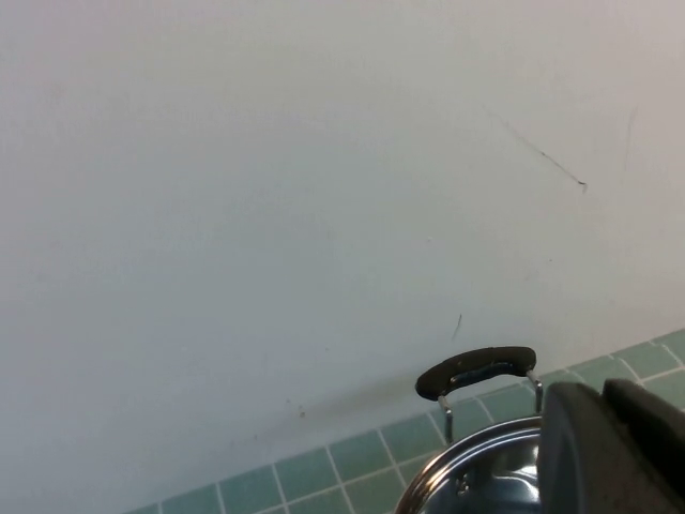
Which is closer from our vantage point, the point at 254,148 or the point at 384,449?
the point at 254,148

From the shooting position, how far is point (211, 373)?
506mm

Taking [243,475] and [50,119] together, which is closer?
[50,119]

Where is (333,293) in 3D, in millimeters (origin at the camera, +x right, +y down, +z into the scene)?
(-4, 22, 507)

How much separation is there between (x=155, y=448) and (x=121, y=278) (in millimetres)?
160

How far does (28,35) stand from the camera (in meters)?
0.36

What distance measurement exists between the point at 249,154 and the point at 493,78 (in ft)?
0.60

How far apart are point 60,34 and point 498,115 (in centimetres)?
29.7

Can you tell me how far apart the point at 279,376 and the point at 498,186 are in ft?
0.76

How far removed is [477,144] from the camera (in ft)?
1.59

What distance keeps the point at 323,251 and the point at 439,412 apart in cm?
23.0

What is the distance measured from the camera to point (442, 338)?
0.57m

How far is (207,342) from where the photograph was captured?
0.49m

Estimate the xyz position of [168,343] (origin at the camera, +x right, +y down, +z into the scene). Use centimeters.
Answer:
(-12.6, 5.7, 48.0)

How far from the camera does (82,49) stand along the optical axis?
1.213ft

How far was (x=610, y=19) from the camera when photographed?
47.2 centimetres

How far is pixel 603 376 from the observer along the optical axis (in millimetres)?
622

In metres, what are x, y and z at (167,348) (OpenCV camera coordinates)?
(-0.127, 0.062, 0.481)

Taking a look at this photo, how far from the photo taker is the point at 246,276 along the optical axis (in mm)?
474

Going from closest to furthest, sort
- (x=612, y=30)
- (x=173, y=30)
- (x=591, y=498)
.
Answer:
(x=591, y=498) < (x=173, y=30) < (x=612, y=30)

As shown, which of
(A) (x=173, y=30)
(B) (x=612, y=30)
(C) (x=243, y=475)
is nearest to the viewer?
(A) (x=173, y=30)

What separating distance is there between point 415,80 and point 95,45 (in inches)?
8.08
